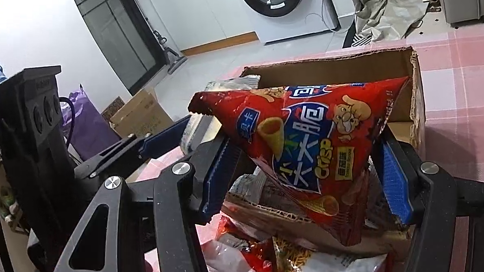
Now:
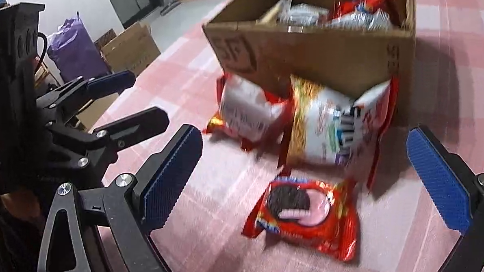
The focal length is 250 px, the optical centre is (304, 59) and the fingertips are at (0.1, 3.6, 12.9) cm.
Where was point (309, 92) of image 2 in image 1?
[292, 265]
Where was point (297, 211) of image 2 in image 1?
out of view
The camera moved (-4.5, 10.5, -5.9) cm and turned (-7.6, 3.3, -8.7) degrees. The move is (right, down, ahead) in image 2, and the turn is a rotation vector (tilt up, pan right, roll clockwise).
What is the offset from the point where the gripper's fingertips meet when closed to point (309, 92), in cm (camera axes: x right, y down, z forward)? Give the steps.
Match in image 1: (292, 265)
Lens distortion: too large to triangulate
Depth by eye ~ 22.1 cm
Right of the camera = (x - centre x) * depth / focal length = (309 - 304) * 22.1 / 250 = 0.4 cm
Down from the camera = (y - centre y) * depth / focal length = (92 - 59) * 22.1 / 250 = 2.9 cm
From the fingertips = (right, down, depth) - fingertips = (0.4, 2.9, 22.1) - (0.1, 3.6, 12.9) = (0.3, -0.7, 9.2) cm
Between the fingers? no
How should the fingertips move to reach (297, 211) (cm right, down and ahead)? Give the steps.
Match in image 1: out of view, so can't triangulate
Depth by eye ~ 16.2 cm
Right of the camera ~ -0.5 cm
Down from the camera ~ 11.5 cm
From the fingertips = (right, down, depth) - fingertips = (-0.5, 11.5, 16.2) - (0.1, 3.6, 12.9) = (-0.6, 7.9, 3.3) cm
Between the fingers? no
